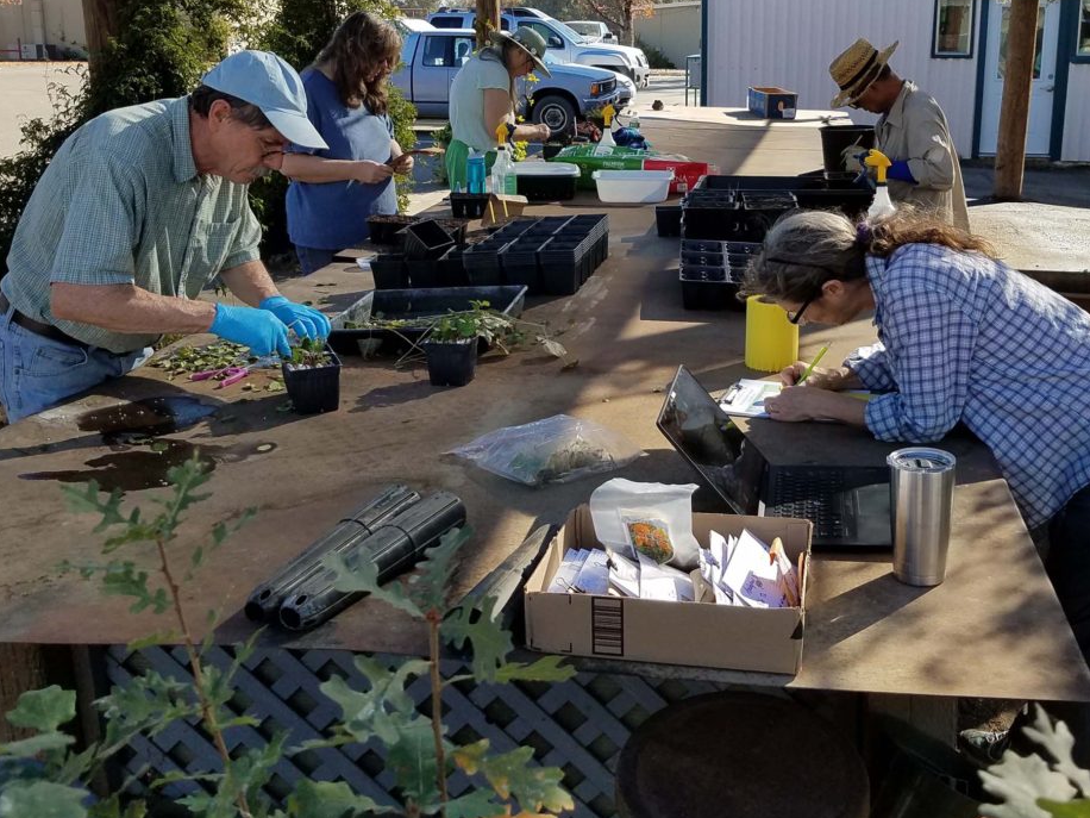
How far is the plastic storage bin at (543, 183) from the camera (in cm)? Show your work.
Endpoints: (515, 179), (579, 179)
Physical span ≈ 36.2 cm
Apparent span = 579 − 515 = 64 px
Focal length ≈ 1070 px
Depth = focal length × physical span ÷ apparent span = 1070 × 36.2 ÷ 64 = 605.2 cm
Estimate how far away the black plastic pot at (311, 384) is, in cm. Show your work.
Endpoints: (311, 344), (311, 415)
Physical span ≈ 18.3 cm
Apparent span = 415 − 344 = 71 px
Depth = focal length × physical span ÷ apparent span = 1070 × 18.3 ÷ 71 = 275.8 cm
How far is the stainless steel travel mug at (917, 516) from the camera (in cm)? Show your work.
Endpoints: (921, 446), (921, 587)
Physical span ≈ 25.2 cm
Apparent span = 587 − 446 = 141 px
Depth = focal length × physical span ÷ apparent span = 1070 × 25.2 ÷ 141 = 191.2 cm
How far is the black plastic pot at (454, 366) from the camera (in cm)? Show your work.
Endpoints: (425, 358), (478, 358)
Physical span ≈ 14.9 cm
Apparent span = 478 − 425 = 53 px
Depth = focal length × physical span ÷ apparent span = 1070 × 14.9 ÷ 53 = 300.8 cm
